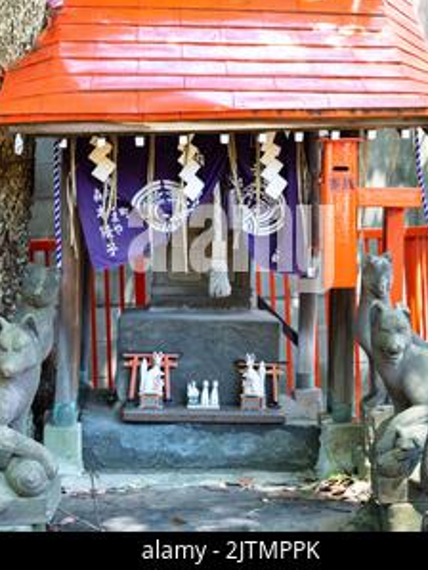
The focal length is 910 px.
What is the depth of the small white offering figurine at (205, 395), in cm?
784.4
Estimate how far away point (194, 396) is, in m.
7.840
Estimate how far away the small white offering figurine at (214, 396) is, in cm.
784.0
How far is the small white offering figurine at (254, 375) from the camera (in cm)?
780.1
